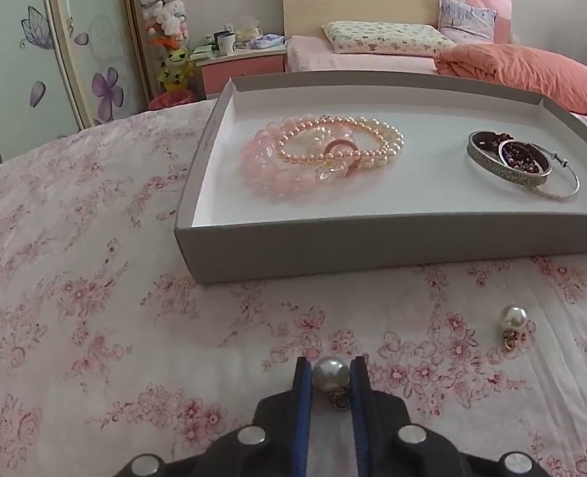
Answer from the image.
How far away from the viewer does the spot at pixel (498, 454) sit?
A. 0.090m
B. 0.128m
A
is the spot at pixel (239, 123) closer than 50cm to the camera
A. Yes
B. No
A
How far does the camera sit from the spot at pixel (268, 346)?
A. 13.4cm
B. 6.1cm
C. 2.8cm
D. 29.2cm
A
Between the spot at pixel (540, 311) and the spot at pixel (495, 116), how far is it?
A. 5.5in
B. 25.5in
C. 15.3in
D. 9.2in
D
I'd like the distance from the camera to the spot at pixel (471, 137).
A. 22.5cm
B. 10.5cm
A
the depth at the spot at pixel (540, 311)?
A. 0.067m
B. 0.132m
B
